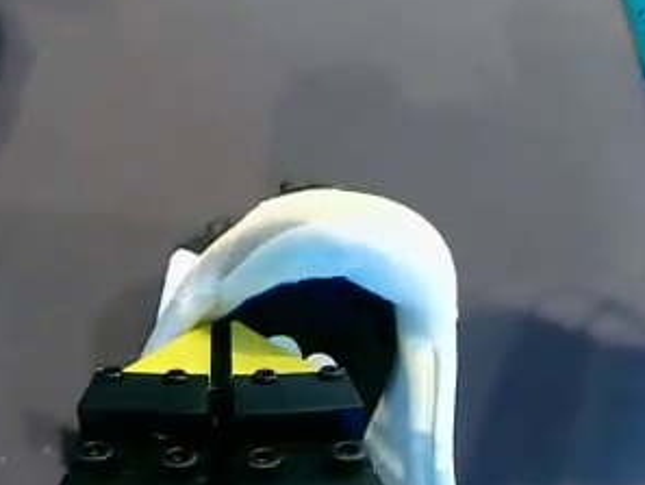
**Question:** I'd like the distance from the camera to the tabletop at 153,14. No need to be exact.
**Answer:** 208 millimeters

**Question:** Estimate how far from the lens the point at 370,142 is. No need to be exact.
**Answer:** 225 millimeters

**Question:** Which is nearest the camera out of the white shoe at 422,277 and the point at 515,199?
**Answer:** The white shoe at 422,277

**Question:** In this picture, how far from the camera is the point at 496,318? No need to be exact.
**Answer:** 225 millimeters

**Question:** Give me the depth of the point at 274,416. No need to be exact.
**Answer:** 74 millimeters

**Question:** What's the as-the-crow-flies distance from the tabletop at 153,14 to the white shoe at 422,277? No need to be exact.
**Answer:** 205 millimeters

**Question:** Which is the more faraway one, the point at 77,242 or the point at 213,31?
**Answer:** The point at 213,31

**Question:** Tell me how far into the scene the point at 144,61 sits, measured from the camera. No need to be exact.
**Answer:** 201 millimeters

